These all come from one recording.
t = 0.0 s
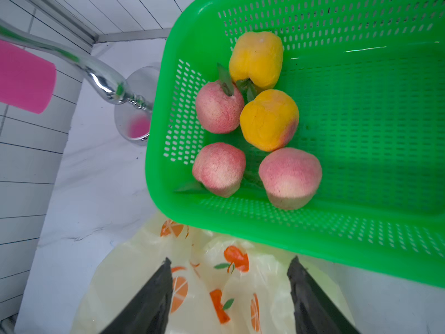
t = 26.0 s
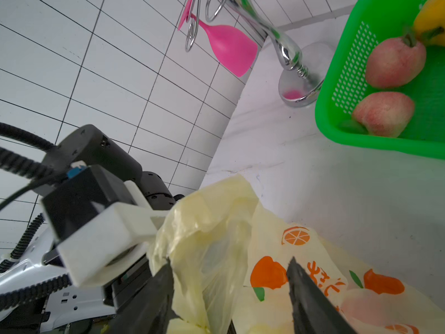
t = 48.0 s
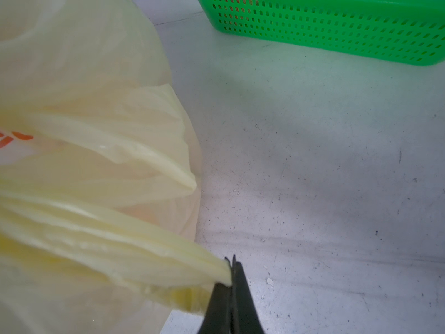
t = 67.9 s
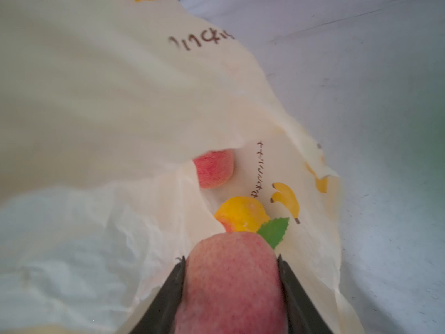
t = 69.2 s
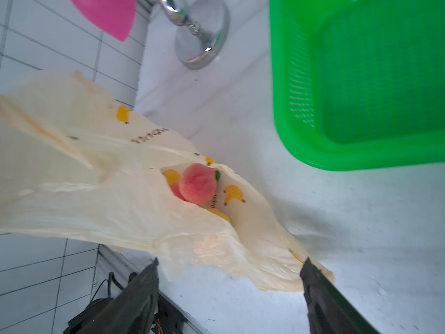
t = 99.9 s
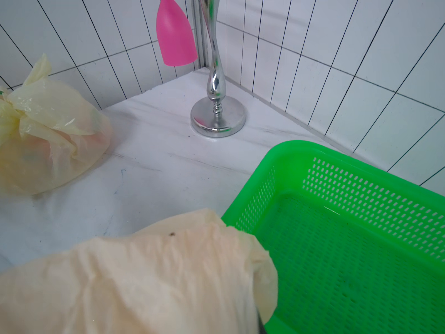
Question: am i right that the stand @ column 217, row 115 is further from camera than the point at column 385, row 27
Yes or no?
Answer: Yes.

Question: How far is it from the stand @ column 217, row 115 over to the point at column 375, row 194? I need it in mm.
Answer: Around 370 mm.

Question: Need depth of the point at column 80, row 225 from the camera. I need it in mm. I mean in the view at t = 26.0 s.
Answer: Around 86 mm.

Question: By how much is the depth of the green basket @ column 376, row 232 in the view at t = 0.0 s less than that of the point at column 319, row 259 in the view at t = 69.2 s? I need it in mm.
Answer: 83 mm.

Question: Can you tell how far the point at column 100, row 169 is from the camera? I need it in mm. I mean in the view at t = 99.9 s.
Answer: Around 418 mm.

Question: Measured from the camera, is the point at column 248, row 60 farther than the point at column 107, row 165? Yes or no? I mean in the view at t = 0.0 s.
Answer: No.

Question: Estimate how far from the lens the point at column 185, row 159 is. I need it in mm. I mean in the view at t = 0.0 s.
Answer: Around 273 mm.

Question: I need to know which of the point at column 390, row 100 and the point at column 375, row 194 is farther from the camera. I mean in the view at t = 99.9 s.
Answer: The point at column 390, row 100.

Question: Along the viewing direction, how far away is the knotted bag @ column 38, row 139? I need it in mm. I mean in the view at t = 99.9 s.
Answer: Around 374 mm.

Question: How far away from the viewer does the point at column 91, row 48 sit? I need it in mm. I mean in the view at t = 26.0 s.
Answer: Around 491 mm.

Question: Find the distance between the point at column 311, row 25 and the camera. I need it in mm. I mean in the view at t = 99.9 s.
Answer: Around 376 mm.

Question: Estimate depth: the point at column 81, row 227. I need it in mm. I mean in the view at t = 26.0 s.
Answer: Around 86 mm.

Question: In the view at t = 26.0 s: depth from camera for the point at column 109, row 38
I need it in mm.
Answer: Around 500 mm.

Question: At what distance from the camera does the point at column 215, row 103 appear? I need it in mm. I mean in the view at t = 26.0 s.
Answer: Around 691 mm.

